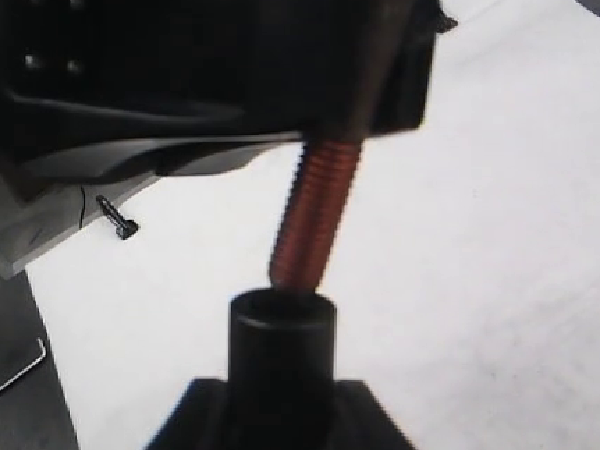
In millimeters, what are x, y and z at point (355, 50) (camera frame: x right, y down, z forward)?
(7, -23, 91)

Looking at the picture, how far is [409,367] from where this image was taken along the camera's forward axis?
0.472 m

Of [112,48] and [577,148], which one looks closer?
[112,48]

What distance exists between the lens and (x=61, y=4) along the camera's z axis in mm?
122

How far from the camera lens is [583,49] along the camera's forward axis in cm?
63.3

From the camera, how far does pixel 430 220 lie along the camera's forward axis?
557 millimetres

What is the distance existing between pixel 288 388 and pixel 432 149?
0.530 meters

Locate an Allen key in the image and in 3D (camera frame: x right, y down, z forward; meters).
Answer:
(20, 374), at (-0.252, 0.134, 0.610)

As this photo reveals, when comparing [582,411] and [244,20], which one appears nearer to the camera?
[244,20]

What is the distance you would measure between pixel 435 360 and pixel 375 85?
39.9cm

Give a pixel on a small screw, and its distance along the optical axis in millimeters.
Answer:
[119, 223], 700 millimeters

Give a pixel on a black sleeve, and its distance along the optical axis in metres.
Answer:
(281, 351), 0.105 metres

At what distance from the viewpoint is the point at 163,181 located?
73.1 cm

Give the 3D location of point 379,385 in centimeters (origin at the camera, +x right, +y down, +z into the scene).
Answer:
(5.5, 11.1, 47.0)

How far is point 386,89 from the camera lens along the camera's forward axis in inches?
3.86

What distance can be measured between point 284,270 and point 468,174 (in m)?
0.490

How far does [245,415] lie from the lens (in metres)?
0.109

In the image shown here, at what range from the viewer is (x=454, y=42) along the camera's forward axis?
70.5 cm

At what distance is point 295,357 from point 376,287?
1.410 ft

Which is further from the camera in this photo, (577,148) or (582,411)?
(577,148)
